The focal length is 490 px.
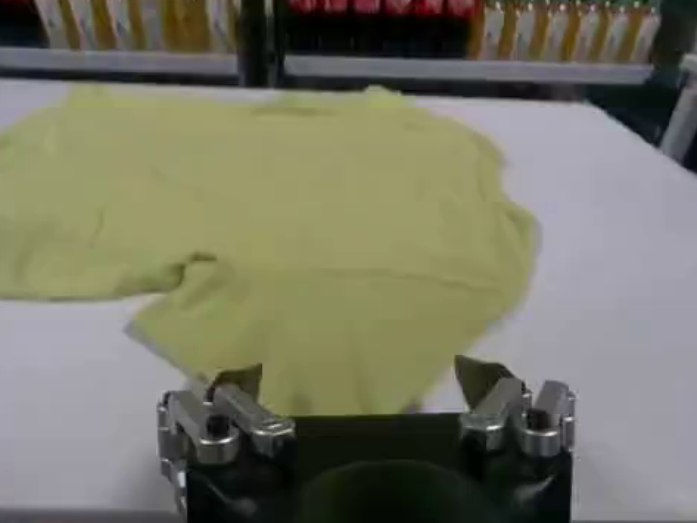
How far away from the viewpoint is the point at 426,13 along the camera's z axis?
43.90 inches

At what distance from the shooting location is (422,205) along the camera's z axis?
415 millimetres

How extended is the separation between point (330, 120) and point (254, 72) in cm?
56.4

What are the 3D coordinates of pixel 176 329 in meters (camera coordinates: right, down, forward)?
(-0.097, 0.038, 0.275)

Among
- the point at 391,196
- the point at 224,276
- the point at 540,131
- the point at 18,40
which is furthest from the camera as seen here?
the point at 18,40

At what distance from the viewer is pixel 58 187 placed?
1.358ft

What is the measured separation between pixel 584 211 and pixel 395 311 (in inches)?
8.96

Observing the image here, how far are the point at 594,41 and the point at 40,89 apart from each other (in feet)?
3.768

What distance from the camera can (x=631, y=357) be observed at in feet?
0.895

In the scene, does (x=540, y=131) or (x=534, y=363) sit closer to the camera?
(x=534, y=363)

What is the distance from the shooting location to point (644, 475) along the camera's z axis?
0.690 feet

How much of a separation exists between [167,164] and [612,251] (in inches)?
15.39

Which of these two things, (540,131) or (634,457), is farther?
(540,131)

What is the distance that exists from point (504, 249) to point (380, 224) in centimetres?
9.6

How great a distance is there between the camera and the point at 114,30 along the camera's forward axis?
1.100m

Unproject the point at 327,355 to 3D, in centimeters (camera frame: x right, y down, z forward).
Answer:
(-1.1, 5.1, 26.2)

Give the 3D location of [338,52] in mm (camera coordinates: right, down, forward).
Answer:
(-24, -487, 1145)

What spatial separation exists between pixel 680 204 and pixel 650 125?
0.953 metres

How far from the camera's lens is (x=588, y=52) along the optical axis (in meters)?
1.163

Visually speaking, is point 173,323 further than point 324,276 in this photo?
No

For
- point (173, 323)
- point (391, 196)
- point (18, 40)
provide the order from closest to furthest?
1. point (173, 323)
2. point (391, 196)
3. point (18, 40)

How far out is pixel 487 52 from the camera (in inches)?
45.57

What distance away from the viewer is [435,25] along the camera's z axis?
113.4 cm
